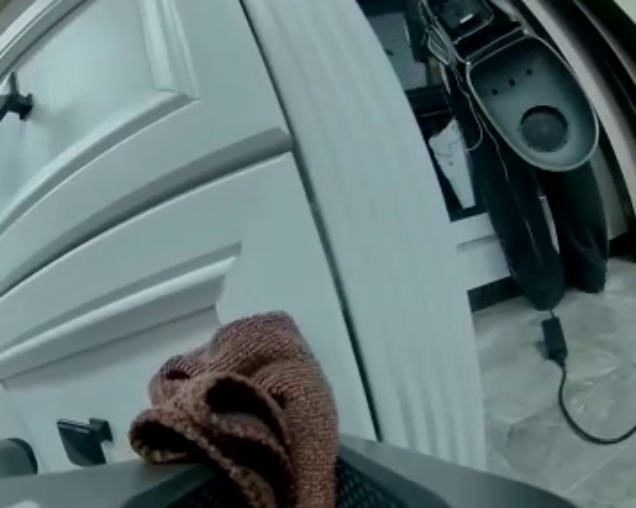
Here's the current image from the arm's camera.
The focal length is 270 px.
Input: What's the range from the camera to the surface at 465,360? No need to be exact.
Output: about 0.10 m
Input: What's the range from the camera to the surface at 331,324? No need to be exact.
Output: about 0.11 m
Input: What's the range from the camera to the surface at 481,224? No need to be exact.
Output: about 1.09 m
